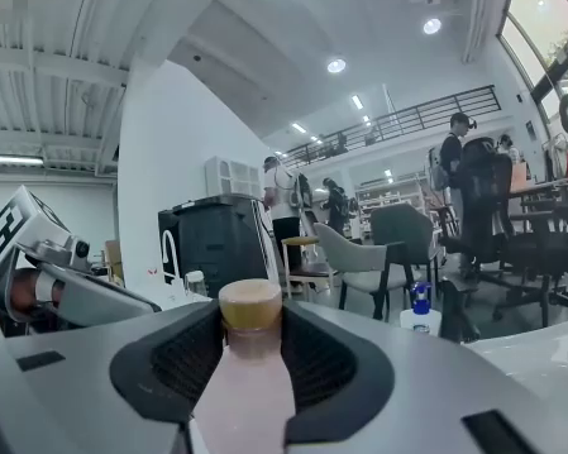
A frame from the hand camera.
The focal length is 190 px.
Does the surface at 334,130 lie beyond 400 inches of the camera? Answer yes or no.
no
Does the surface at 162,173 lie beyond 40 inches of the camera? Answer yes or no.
yes
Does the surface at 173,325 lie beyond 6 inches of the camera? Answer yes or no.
no
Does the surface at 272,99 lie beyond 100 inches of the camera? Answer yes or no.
yes
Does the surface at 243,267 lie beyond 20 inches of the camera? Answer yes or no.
yes
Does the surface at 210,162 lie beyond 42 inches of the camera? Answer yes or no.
yes
